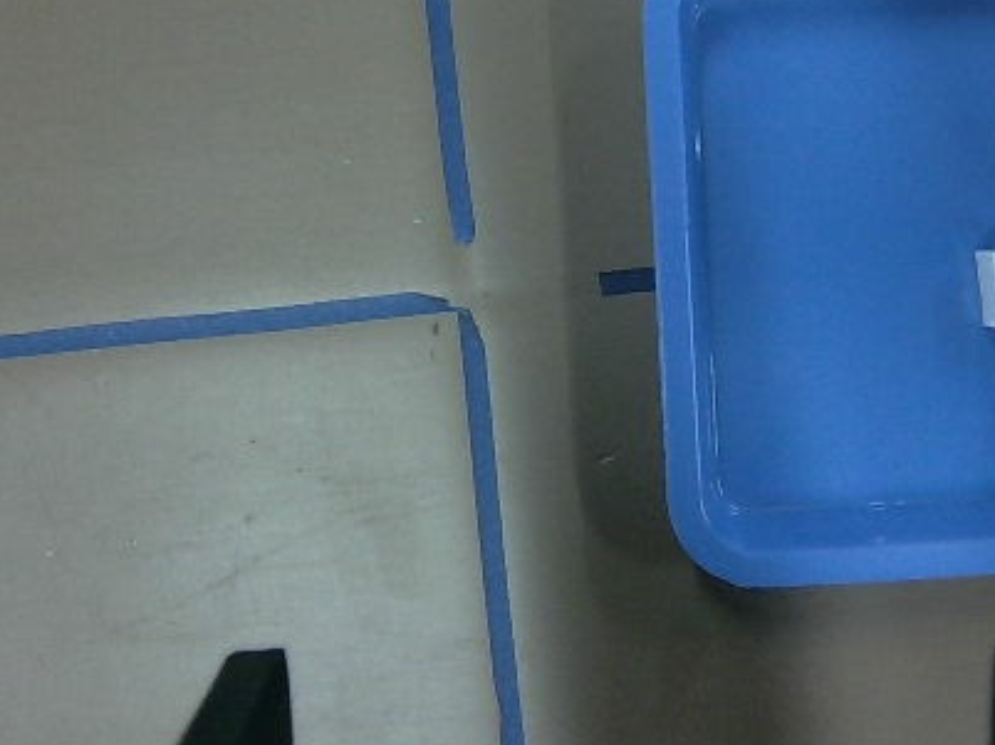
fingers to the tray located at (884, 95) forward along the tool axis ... 34 cm
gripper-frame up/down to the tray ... up by 9 cm
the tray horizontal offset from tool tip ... right by 13 cm
